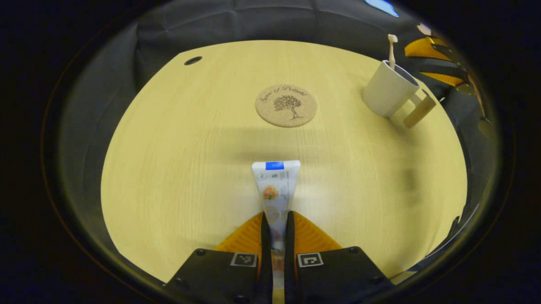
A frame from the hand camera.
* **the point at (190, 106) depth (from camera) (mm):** 205
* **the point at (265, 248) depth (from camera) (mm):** 80
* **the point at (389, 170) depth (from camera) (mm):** 159
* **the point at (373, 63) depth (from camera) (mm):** 323
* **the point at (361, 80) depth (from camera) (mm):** 250
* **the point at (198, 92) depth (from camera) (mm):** 221
